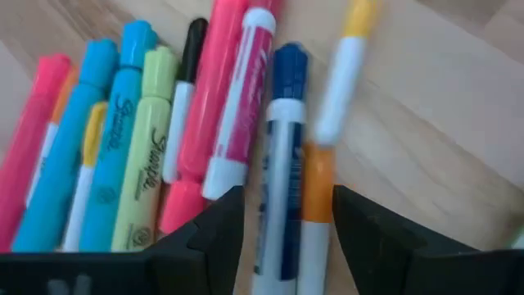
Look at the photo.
Current distance from fingertips to the orange-and-white marker located at (327, 130)? Round it. Answer: ~3 cm.
As seen by the hand camera, should the hand move up or down to line up on the blue marker located at (283, 156)? Answer: Up.
Could you estimate how far the blue marker located at (283, 156) is from the camera? Round it. Answer: ~11 cm.
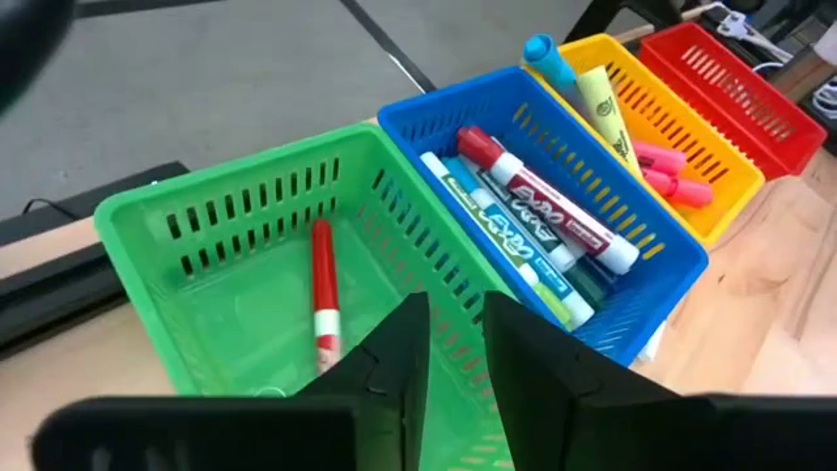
Current distance from fingertips to the red marker located at (324, 295)? Round it. Answer: ~10 cm.
Could you estimate how far the blue bin located at (607, 174) is from the camera? Round it. Answer: ~24 cm.
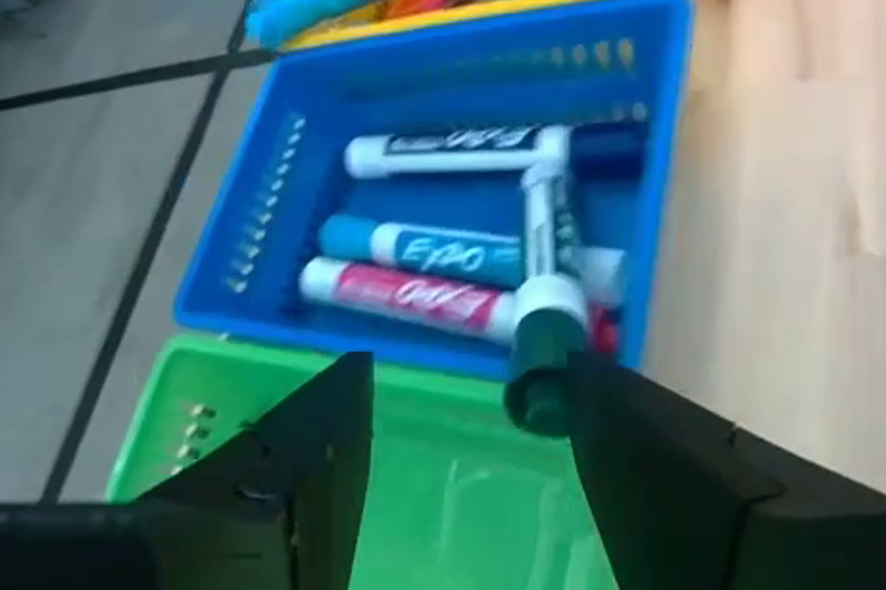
Current distance from fingertips to the blue bin located at (241, 227)? Round it. Answer: ~14 cm.
Could you estimate how far the green bin located at (433, 479) is from the camera? Round it. Answer: ~20 cm.
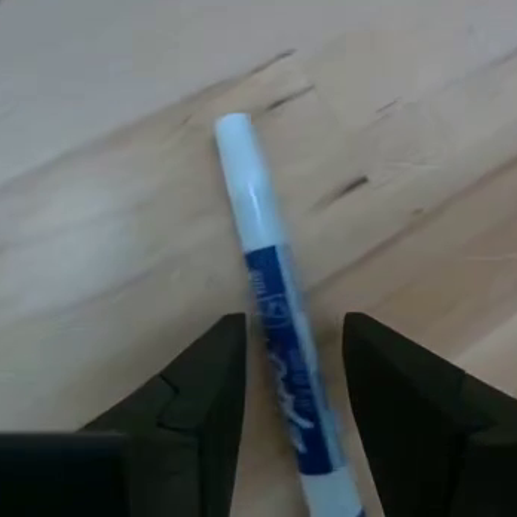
Could you estimate how far the blue-and-white marker is from the camera? Round it. Answer: ~10 cm.
